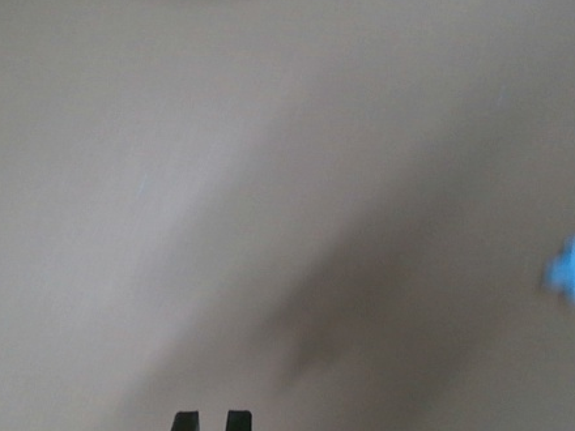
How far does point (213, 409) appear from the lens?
26.7cm

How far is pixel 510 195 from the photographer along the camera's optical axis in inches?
11.17

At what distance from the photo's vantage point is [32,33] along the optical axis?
0.258m

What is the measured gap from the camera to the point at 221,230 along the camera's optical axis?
268mm

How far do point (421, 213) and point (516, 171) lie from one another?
56 mm

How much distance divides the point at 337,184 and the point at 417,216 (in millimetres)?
46

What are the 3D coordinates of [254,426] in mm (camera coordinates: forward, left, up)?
(269, 18, -116)

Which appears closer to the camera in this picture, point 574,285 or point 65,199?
point 65,199

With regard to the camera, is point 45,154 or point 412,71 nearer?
point 45,154

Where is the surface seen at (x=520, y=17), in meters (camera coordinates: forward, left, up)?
(0.285, -0.122, 0.104)

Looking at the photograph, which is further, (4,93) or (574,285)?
(574,285)

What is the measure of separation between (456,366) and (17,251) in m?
0.246

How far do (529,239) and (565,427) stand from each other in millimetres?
108

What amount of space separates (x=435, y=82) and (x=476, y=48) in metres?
0.028

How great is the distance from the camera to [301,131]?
0.894 feet

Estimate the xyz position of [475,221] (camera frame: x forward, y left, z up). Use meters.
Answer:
(0.282, -0.100, -0.004)

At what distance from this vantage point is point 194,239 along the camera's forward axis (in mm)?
266

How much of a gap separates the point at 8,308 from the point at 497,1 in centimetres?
30.7

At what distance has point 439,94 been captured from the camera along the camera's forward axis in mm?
280

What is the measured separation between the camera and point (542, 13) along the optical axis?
286 millimetres

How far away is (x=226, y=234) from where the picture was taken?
268 millimetres
